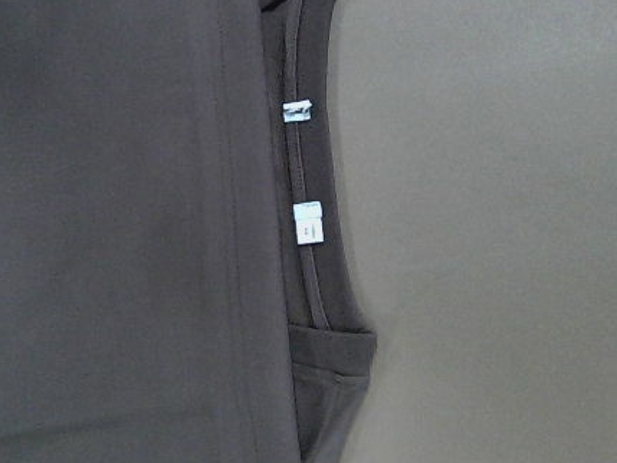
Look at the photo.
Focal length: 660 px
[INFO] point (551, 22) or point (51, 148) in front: Point (551, 22)
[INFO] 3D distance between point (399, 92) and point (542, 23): 6.6 cm
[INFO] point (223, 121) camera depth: 32.4 cm
